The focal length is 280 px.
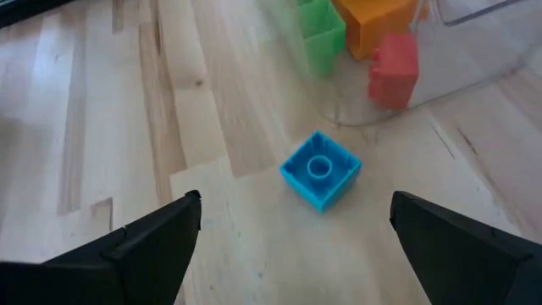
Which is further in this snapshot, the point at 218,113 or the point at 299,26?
the point at 218,113

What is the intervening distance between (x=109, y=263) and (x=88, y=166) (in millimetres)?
186

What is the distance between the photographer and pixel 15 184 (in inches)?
8.41

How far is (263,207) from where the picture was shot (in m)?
0.166

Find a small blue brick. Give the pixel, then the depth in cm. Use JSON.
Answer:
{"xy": [321, 170], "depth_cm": 15.6}

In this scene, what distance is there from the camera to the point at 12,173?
219mm

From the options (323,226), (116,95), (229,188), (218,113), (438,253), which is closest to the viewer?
(438,253)

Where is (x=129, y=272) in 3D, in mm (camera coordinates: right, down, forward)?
(-33, 27, 62)

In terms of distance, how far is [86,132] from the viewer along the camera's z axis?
224 millimetres

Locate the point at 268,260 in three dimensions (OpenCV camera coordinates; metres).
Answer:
(-0.003, 0.058, 0.152)

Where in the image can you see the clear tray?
(474,51)

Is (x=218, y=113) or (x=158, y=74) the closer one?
(x=218, y=113)

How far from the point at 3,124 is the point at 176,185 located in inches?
7.80

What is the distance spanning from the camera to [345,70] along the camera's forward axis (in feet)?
0.657

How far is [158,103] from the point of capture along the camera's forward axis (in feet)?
0.730

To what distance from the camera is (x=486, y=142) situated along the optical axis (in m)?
0.157

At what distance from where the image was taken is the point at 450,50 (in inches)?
7.49

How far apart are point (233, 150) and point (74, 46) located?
0.760 ft

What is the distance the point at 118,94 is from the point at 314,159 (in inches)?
7.36
